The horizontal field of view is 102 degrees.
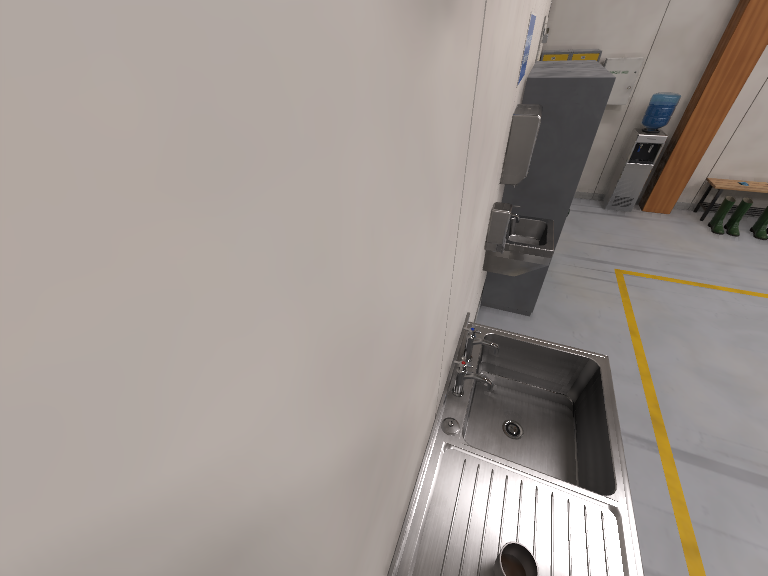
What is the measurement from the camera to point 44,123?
6.7 centimetres

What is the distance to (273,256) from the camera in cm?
14.3

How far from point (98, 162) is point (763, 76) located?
5.718m

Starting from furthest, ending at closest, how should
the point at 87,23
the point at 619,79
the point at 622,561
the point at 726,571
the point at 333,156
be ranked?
the point at 619,79, the point at 726,571, the point at 622,561, the point at 333,156, the point at 87,23

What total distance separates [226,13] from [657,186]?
5.503 m

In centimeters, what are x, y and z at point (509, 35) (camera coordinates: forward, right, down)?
(75.7, 30.3, -61.1)

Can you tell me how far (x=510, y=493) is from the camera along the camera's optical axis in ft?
3.224

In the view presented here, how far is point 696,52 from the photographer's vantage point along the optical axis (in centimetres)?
342.8

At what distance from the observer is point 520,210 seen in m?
2.301

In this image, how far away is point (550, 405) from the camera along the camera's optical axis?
59.01 inches

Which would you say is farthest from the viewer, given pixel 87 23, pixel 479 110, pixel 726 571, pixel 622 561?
pixel 726 571

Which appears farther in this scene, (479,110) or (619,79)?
(619,79)

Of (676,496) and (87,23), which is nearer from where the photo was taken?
(87,23)

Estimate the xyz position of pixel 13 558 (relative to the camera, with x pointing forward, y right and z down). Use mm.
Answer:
(78, -92, 67)

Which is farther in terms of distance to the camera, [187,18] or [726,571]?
[726,571]

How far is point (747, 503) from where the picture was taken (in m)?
1.677

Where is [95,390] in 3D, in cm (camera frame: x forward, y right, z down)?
(8.7, -8.0, 2.8)

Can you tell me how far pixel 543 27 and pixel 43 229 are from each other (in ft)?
12.283

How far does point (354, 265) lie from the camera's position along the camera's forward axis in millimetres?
225

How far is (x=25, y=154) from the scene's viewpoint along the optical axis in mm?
65

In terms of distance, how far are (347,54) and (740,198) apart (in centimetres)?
606.6

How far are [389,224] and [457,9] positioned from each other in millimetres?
246

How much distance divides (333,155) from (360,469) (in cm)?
33.6
